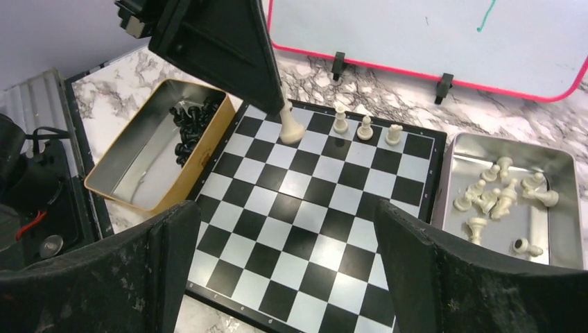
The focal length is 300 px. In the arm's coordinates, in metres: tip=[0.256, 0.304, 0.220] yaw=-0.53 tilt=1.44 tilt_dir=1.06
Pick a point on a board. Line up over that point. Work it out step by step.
Board: pixel (286, 270)
Going straight down, the gripper lands at: (311, 284)
Error right in the image ≈ -0.025 m
Error up in the image ≈ 0.015 m
Image right, in the arm's axes = (cos(yaw), sin(yaw)) = (cos(-0.53), sin(-0.53)) = (0.863, -0.506)
Image up, in the arm's axes = (-sin(yaw), cos(yaw)) = (0.506, 0.863)
Move = error right × image right + error up × image up = -0.025 × (0.863, -0.506) + 0.015 × (0.506, 0.863) = (-0.014, 0.026) m
New position = tip + move = (0.256, 0.304) + (-0.014, 0.026) = (0.242, 0.330) m
Length of the move = √((-0.014)² + 0.026²) = 0.030 m
Already lined up (within 0.02 m)? 0.030 ≥ 0.02, so no
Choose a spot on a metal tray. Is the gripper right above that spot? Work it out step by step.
Metal tray: pixel (550, 225)
Going straight down, the gripper lands at: (311, 284)
Error right in the image ≈ 0.254 m
Error up in the image ≈ 0.053 m
Image right, in the arm's axes = (cos(yaw), sin(yaw)) = (cos(-0.53), sin(-0.53)) = (0.863, -0.506)
Image up, in the arm's axes = (-sin(yaw), cos(yaw)) = (0.506, 0.863)
Move = error right × image right + error up × image up = 0.254 × (0.863, -0.506) + 0.053 × (0.506, 0.863) = (0.246, -0.083) m
New position = tip + move = (0.256, 0.304) + (0.246, -0.083) = (0.502, 0.221) m
Length of the move = √(0.246² + (-0.083)²) = 0.260 m
Lined up (within 0.02 m)? 0.260 ≥ 0.02, so no
